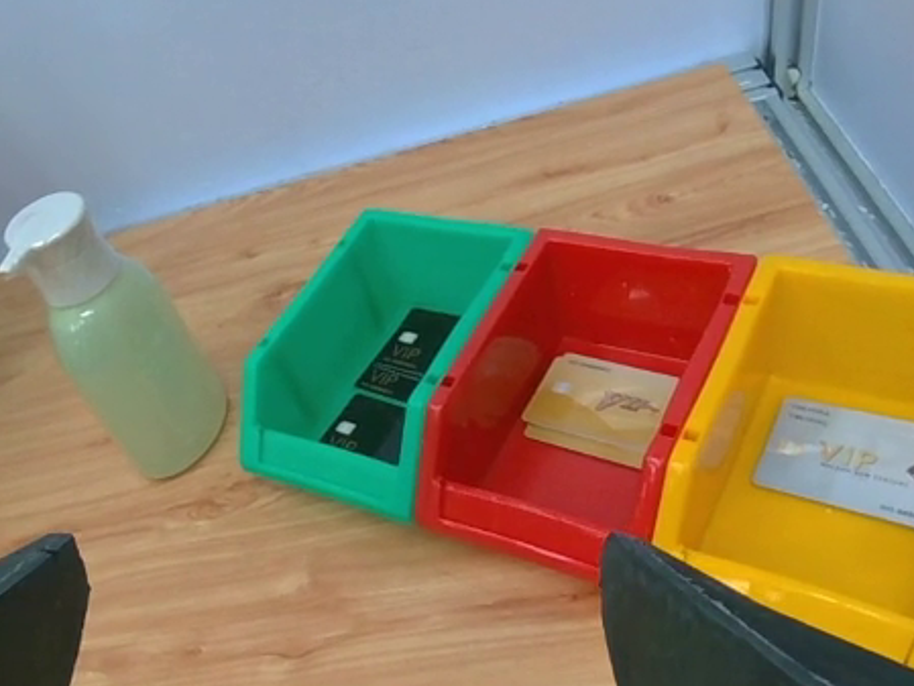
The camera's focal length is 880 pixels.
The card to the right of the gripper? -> yes
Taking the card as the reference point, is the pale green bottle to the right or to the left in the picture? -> left
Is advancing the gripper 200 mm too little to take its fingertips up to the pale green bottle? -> yes
